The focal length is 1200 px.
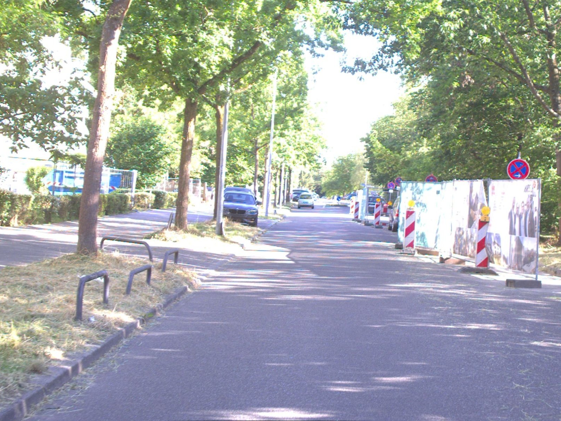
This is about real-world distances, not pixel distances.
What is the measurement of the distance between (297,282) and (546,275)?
7.78 m

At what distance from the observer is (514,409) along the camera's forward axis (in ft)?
29.0

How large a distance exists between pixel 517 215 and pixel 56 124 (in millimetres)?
17433

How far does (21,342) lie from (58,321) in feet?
6.58

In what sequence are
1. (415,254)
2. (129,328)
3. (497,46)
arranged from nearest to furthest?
1. (129,328)
2. (415,254)
3. (497,46)

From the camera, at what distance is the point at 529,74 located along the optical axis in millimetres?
43247

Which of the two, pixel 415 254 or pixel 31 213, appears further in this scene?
pixel 31 213

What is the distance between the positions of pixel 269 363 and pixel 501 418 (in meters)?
2.85

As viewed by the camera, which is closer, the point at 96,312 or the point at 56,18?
the point at 96,312

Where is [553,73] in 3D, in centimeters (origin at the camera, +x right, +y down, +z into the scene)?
(968, -482, 4272)

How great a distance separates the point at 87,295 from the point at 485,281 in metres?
10.6

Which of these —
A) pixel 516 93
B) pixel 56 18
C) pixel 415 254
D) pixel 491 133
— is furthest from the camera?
pixel 491 133

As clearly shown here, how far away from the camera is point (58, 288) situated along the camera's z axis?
14.8 metres

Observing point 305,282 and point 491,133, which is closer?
point 305,282

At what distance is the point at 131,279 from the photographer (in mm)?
16143

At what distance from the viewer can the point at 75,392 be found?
357 inches

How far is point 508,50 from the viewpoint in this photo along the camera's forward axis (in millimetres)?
41099

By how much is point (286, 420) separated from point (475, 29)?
95.3ft

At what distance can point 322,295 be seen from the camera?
59.2 feet

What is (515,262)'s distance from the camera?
78.0ft

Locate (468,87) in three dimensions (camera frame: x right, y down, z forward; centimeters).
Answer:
(721, -471, 4627)

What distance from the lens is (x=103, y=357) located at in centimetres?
1059

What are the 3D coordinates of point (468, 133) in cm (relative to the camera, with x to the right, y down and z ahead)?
(770, -313, 4940)
